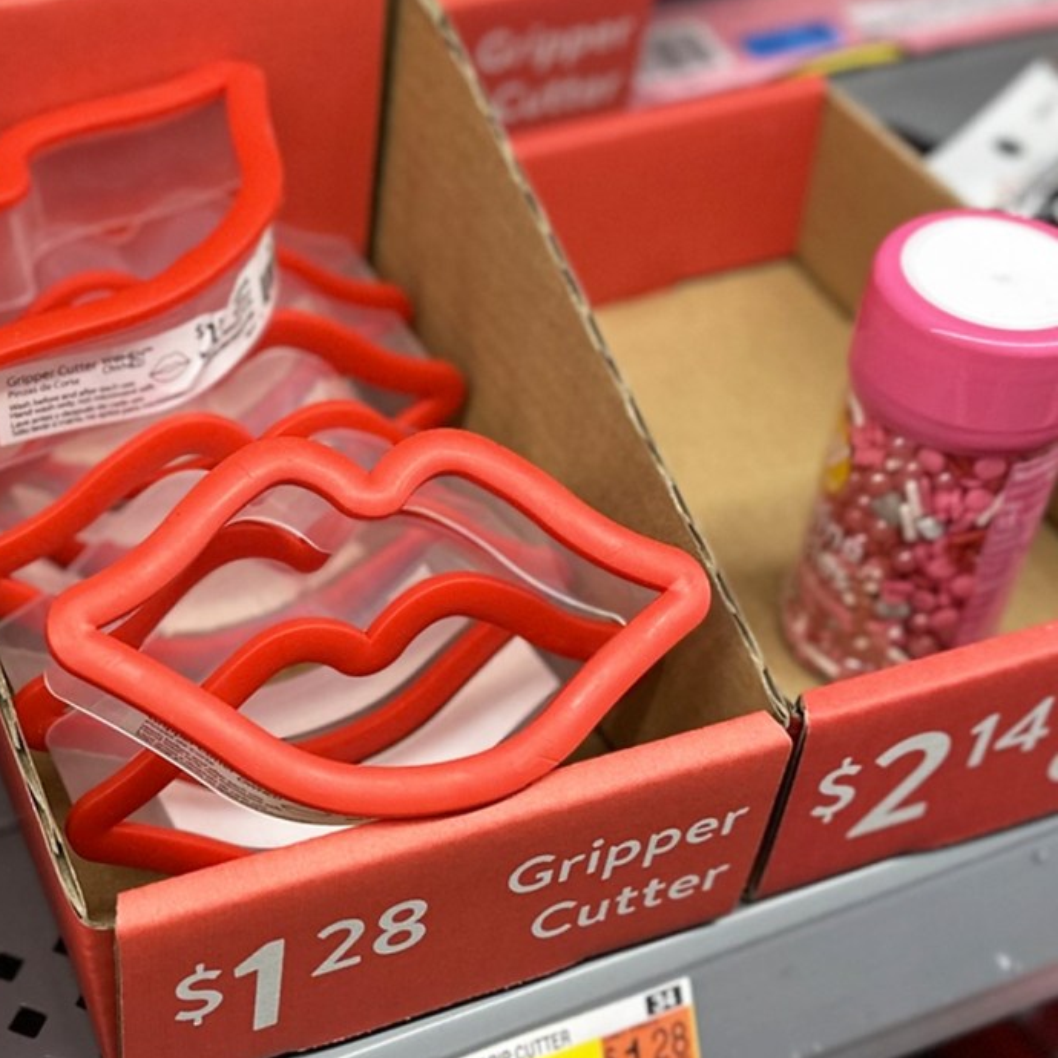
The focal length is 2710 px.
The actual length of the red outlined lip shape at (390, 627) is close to 106 millimeters.
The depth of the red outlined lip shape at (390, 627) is 457 millimeters.
